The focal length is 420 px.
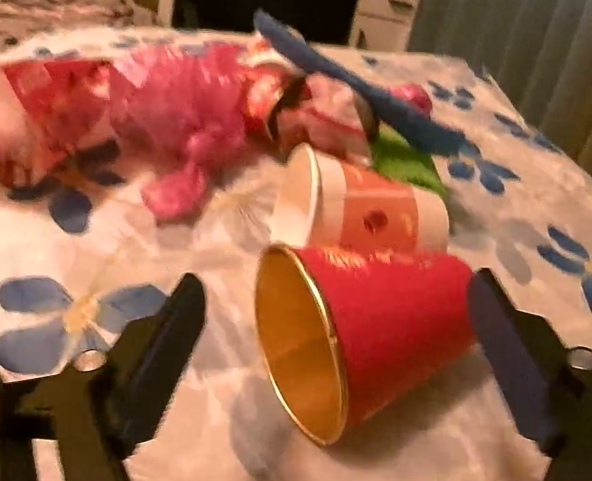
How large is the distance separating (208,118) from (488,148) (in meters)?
0.325

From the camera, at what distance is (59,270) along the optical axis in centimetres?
19.9

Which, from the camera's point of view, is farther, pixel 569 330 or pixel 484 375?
pixel 569 330

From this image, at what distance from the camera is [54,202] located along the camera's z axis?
0.241 meters

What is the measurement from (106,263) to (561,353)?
21.2 cm

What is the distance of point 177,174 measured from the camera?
26.7 centimetres

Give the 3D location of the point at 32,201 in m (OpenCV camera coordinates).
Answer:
(-0.177, -0.018, 0.235)

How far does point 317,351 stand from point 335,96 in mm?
165

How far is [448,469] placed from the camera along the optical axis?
14.9 centimetres

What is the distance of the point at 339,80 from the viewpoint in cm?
27.3

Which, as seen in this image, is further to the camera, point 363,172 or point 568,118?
point 568,118

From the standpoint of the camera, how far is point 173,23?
1.335 meters

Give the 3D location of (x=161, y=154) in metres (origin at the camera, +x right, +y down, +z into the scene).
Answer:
(-0.107, -0.065, 0.307)

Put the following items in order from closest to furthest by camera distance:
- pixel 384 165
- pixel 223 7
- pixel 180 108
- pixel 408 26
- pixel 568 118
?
pixel 180 108 → pixel 384 165 → pixel 568 118 → pixel 408 26 → pixel 223 7

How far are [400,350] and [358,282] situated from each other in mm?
29

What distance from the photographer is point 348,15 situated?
53.31 inches

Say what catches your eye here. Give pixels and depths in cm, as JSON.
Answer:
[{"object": "flowered bedsheet", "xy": [4, 257], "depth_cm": 19.5}, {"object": "red paper cup", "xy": [383, 338], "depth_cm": 13.6}, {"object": "green scrap", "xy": [404, 162], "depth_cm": 28.4}, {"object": "white-and-orange cup", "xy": [376, 216], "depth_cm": 19.3}]

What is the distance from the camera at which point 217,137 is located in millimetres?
279
